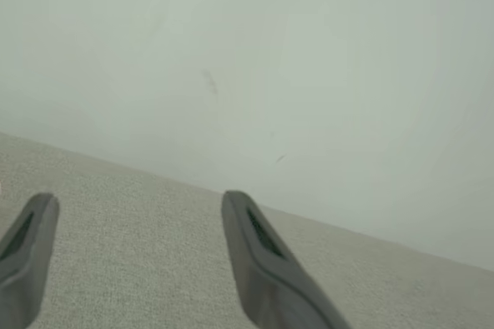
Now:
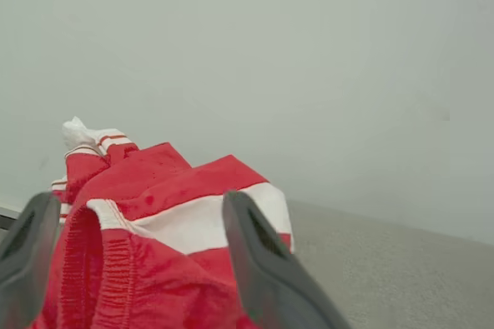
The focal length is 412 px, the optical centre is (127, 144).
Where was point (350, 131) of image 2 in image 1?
[132, 87]
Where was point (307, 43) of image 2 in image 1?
out of view
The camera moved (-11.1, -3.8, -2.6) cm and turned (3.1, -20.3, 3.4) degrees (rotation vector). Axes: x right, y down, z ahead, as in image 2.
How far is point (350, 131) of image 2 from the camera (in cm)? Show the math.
Match in image 1: (132, 87)
Lens distortion: small
With the camera's turn undone = (132, 87) rotated by (-3.1, 20.3, -3.4) degrees = (281, 102)
Disparity in x = 281 - 350 = -69 px
Pixels from centre = 281 - 127 = 154 px
Depth = (focal length * move right - pixels from centre * move ahead) / disparity = (412 * (-11.1) - 154 * (-2.6)) / (-69) = (-4573.2 - (-400.4)) / (-69) = -4172.8 / (-69) = 60.5 cm
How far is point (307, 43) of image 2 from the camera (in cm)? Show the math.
Match in image 1: out of view, so can't triangulate
Depth by eye: about 56.2 cm
